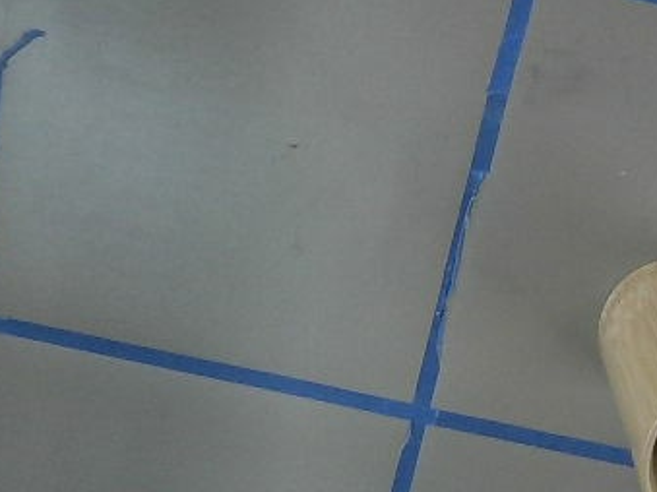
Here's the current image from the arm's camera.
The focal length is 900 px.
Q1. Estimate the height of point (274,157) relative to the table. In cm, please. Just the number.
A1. 0.0

